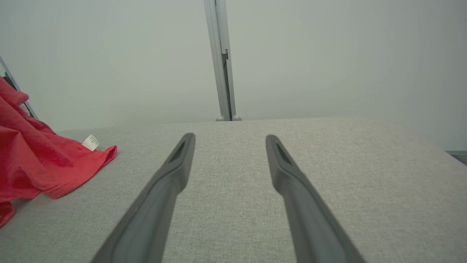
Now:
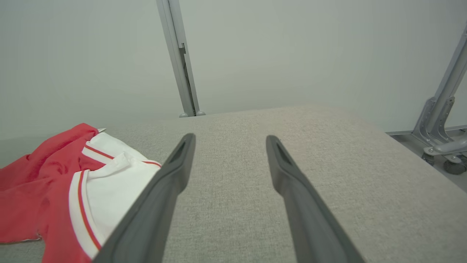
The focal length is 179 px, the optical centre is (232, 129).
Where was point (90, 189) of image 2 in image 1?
hidden
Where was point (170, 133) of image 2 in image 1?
[217, 137]
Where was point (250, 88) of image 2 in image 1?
[289, 95]
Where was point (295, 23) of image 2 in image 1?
[343, 30]
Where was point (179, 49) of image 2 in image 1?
[222, 55]
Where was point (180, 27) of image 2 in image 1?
[225, 34]
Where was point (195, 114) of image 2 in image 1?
[231, 118]
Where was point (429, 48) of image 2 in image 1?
out of view
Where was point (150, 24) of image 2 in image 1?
[197, 31]
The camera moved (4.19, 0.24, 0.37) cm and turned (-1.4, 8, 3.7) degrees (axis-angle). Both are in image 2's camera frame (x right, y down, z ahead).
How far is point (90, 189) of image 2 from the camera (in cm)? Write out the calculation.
Same point in image 1: hidden, so can't triangulate
Depth ≈ 20.0 cm
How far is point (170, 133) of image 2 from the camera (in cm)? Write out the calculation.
Same point in image 1: (217, 137)
Lens distortion: small
Corrected for the turn = (217, 137) rotated by (1.4, -8, -3.7) degrees = (192, 135)
Shift in x = 192 − 170 = 22 px
Pixels from centre = 192 − 232 = -40 px
Depth = (focal length × move right − pixels from centre × move ahead) ÷ shift = (179 × 4.19 − (-40) × 0.37) ÷ 22 = (750.01 − (-14.8)) ÷ 22 = 764.81 ÷ 22 = 34.8 cm
